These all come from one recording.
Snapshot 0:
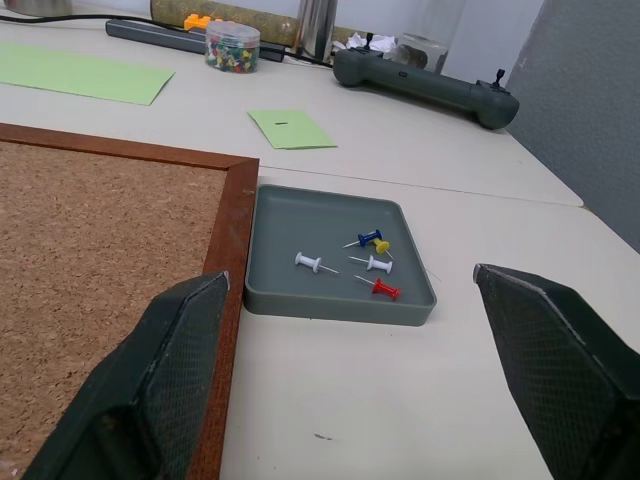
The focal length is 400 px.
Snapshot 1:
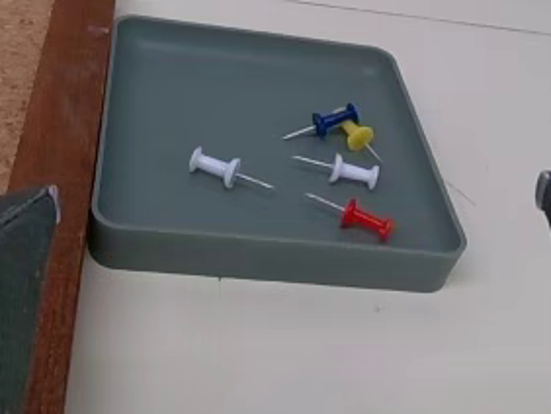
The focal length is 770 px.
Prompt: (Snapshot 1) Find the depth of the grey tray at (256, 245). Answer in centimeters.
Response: 18.4 cm

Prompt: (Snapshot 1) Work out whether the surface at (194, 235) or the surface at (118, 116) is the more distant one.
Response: The surface at (118, 116)

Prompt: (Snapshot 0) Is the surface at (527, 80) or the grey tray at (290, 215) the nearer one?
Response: The grey tray at (290, 215)

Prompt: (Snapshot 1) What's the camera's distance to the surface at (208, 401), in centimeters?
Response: 16.0 cm

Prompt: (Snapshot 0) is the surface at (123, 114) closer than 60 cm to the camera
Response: Yep

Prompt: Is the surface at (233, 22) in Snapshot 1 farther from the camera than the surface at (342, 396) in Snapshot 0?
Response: Yep

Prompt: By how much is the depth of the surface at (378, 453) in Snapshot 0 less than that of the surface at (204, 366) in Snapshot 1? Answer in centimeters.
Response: 2.9 cm

